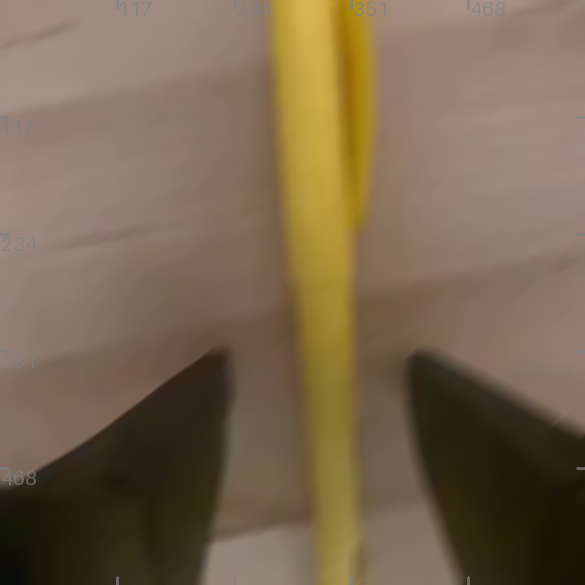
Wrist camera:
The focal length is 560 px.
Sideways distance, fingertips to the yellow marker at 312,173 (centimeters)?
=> Left by 0.3 cm
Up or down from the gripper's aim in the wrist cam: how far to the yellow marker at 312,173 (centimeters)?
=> Up by 4.0 cm
